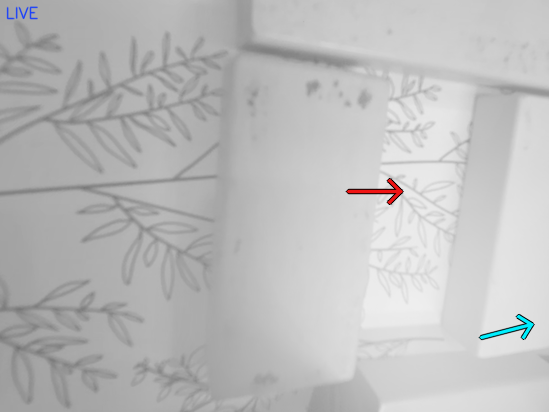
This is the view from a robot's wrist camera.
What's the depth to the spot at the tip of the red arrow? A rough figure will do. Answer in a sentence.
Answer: Measured from the camera, the spot at the tip of the red arrow is 4 in away.
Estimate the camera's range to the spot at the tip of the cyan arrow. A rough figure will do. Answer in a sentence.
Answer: The picture puts the spot at the tip of the cyan arrow at a depth of 4 in.
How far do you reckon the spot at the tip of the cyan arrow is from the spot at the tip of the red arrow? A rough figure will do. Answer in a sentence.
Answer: Between the spot at the tip of the cyan arrow and the spot at the tip of the red arrow, the distance is 2 in.
